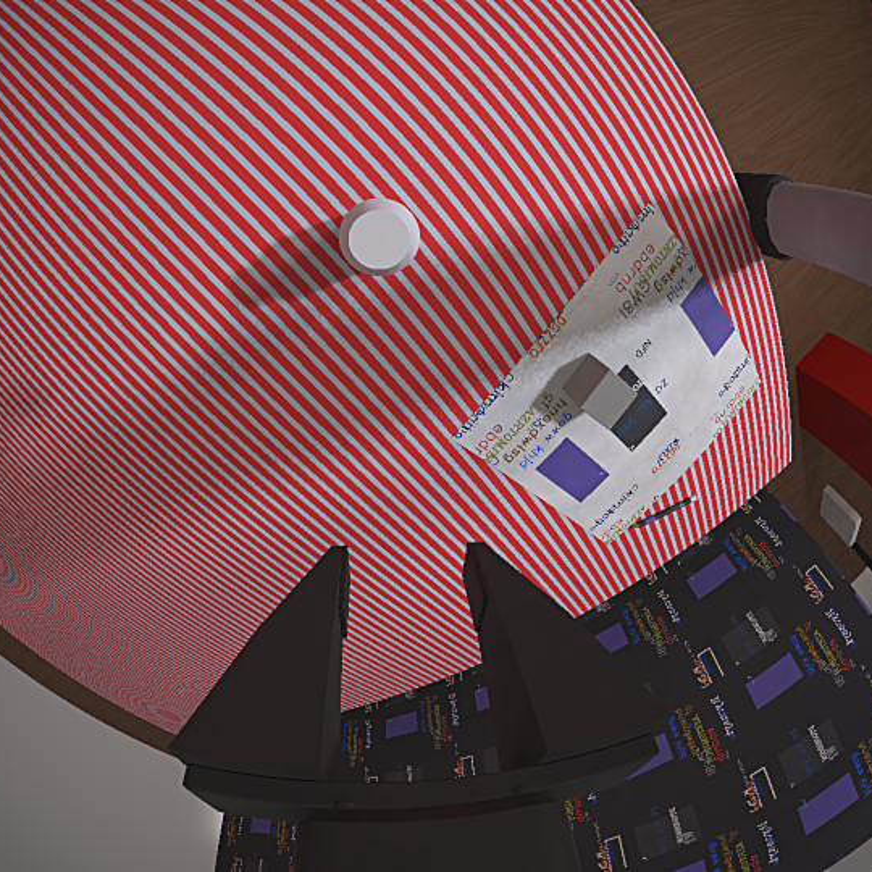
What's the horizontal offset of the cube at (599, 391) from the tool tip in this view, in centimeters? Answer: Something like 17.1 centimeters right.
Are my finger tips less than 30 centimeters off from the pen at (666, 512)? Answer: no
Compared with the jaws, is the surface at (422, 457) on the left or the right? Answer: Right, as far as I can tell.
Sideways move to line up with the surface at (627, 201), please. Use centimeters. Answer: Should be 19.7 centimeters right.
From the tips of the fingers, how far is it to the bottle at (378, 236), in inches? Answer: The fingertips are 5.8 inches from the bottle at (378, 236).
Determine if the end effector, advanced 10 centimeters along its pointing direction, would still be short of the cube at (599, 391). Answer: yes
